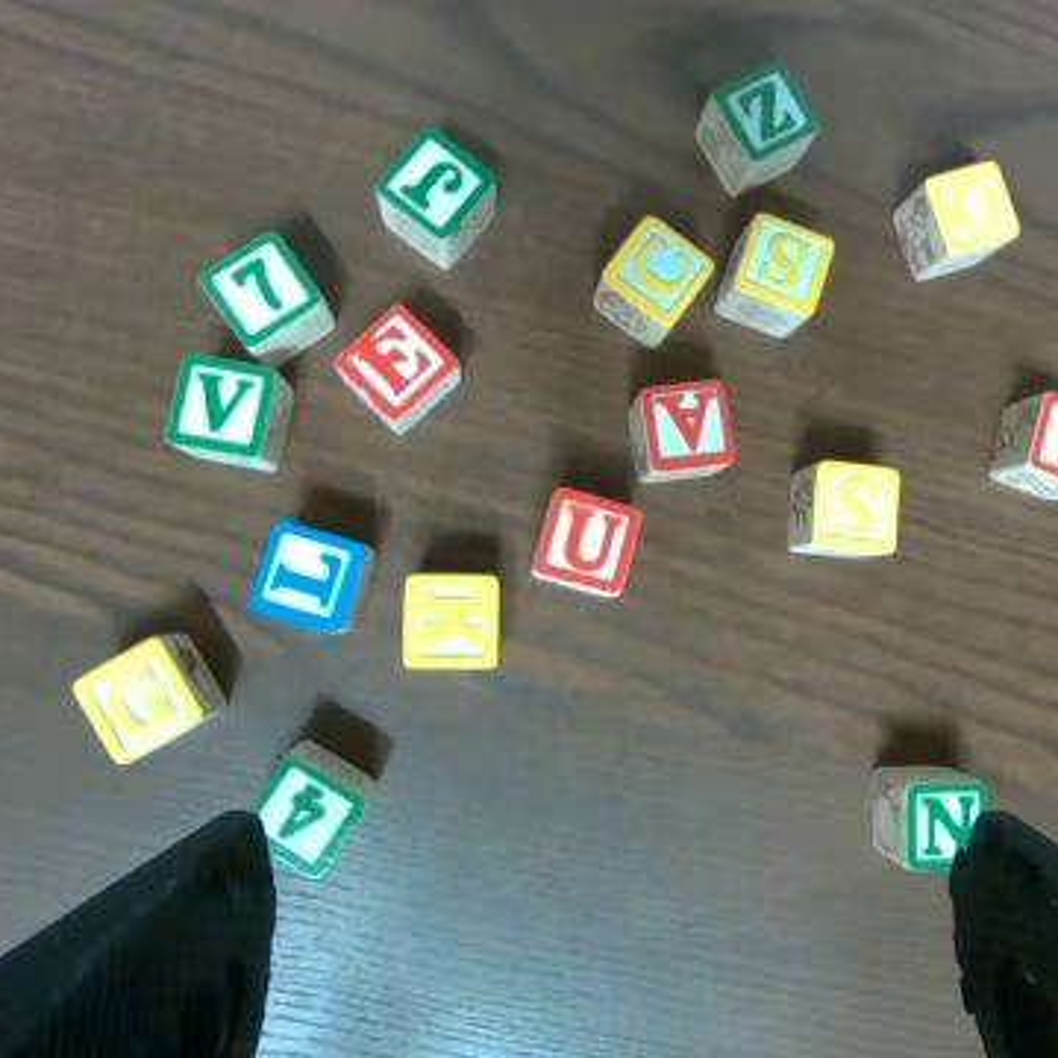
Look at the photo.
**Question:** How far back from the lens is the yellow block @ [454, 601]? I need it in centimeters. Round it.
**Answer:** approximately 31 centimeters

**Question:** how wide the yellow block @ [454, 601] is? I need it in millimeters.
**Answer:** approximately 30 millimeters

